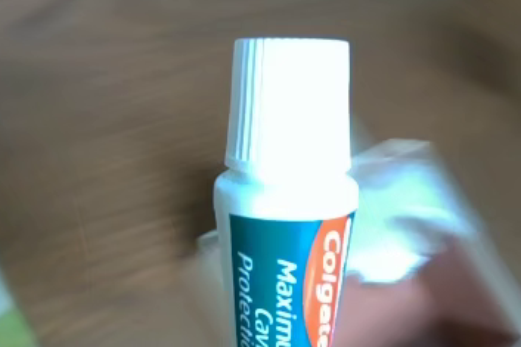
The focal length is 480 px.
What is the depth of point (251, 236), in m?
0.061
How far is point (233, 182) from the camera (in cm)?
6.2
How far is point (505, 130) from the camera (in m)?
0.576
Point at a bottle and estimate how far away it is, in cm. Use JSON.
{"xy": [285, 188], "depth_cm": 5.9}
